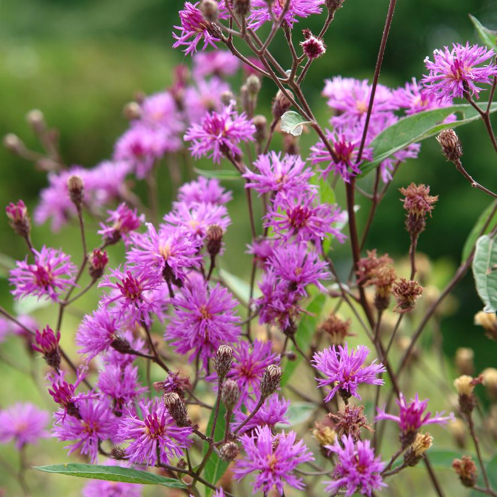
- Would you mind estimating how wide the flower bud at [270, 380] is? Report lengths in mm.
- About 6 mm across.
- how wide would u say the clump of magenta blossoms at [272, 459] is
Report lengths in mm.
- Just about 23 mm.
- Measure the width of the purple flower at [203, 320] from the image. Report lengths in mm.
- Around 24 mm across.
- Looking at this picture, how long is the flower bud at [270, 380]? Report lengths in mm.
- About 11 mm, I think.
